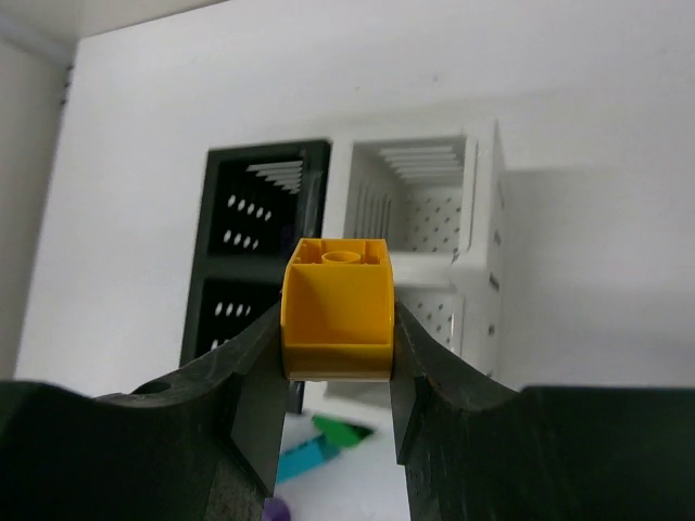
What's the depth to the surface at column 585, row 329?
A: 17 centimetres B: 33 centimetres
-> B: 33 centimetres
Farther one, the surface at column 171, row 310 or the surface at column 482, row 388?
A: the surface at column 482, row 388 B: the surface at column 171, row 310
-> B: the surface at column 171, row 310
Please give distance of the surface at column 472, row 86 from the surface at column 580, row 68.
A: 9 centimetres B: 15 centimetres
-> A: 9 centimetres
What's the distance to the surface at column 566, row 97 from the camera position?
A: 36 centimetres B: 23 centimetres
-> A: 36 centimetres
Where along the depth axis is the surface at column 472, row 86, counting from the camera?
A: 39 centimetres B: 79 centimetres C: 158 centimetres
-> A: 39 centimetres
